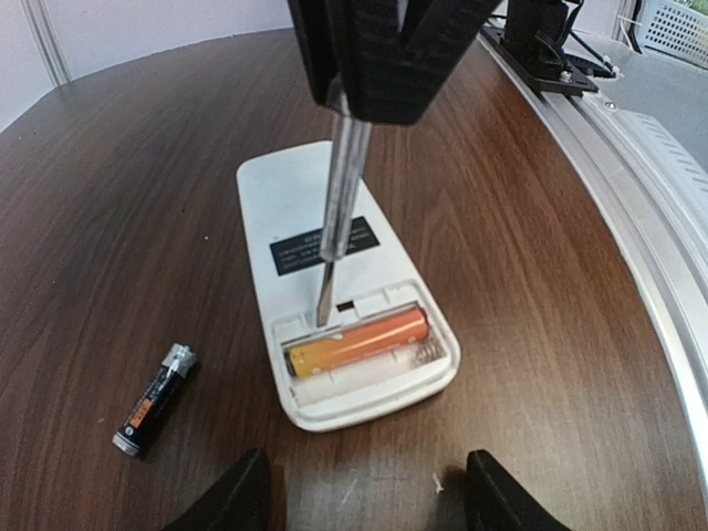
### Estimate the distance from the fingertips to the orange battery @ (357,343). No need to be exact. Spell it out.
four centimetres

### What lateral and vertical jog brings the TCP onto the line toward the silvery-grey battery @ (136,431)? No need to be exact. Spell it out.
left by seven centimetres / up by zero centimetres

